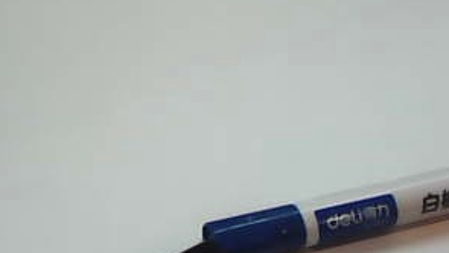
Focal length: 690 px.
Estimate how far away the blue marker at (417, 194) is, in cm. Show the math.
Physical size ≈ 1.4 cm
Opposite edges: (413, 177), (423, 220)
Size in the image = √((423 − 413)² + (220 − 177)²) = 44 px
Depth = focal length × physical size / size in the image = 690 × 1.4 / 44 = 22.0 cm
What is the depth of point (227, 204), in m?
0.24
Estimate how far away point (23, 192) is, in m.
0.25
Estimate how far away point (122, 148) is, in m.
0.27
